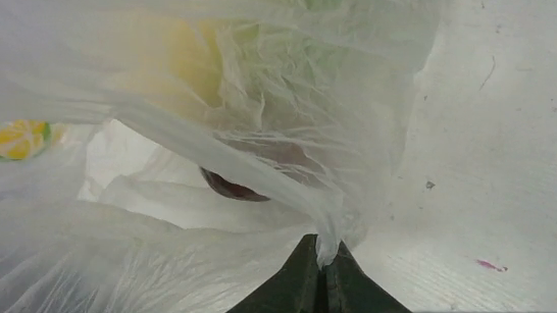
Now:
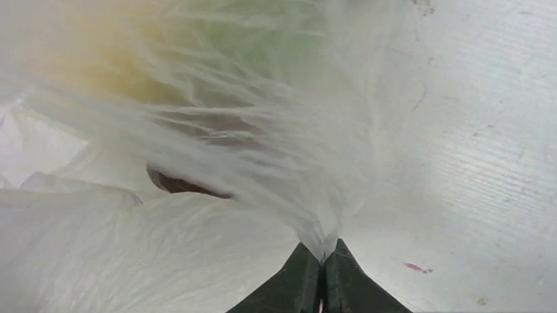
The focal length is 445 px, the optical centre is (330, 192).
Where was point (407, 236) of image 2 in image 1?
[478, 229]
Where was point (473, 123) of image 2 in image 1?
[552, 97]
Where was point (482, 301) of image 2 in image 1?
out of view
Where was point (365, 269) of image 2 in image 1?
[433, 267]
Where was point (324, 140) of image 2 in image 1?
[384, 128]
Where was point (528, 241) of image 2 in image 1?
out of view
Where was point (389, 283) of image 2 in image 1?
[459, 282]
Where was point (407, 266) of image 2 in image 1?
[479, 264]
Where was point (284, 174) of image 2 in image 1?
[343, 167]
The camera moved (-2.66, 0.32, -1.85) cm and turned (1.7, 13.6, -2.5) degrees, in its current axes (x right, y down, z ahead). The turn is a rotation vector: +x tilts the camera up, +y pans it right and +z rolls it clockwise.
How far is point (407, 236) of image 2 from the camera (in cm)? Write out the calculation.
Same point in image 1: (478, 229)
Lens distortion: small
Without the rotation = (478, 229) rotated by (-1.7, -13.6, 2.5) degrees = (366, 244)
Disparity in x = 366 − 407 = -41 px
Pixels from centre = 366 − 330 = 36 px
Depth = (focal length × move right − pixels from centre × move ahead) ÷ disparity = (445 × (-2.66) − 36 × (-1.85)) ÷ (-41) = (-1183.7 − (-66.6)) ÷ (-41) = -1117.1 ÷ (-41) = 27.2 cm
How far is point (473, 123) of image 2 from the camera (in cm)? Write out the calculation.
Same point in image 1: (552, 97)
Lens distortion: small
Without the rotation = (552, 97) rotated by (-1.7, -13.6, 2.5) degrees = (434, 125)
Disparity in x = 434 − 473 = -39 px
Pixels from centre = 434 − 330 = 104 px
Depth = (focal length × move right − pixels from centre × move ahead) ÷ disparity = (445 × (-2.66) − 104 × (-1.85)) ÷ (-39) = (-1183.7 − (-192.4)) ÷ (-39) = -991.3 ÷ (-39) = 25.4 cm
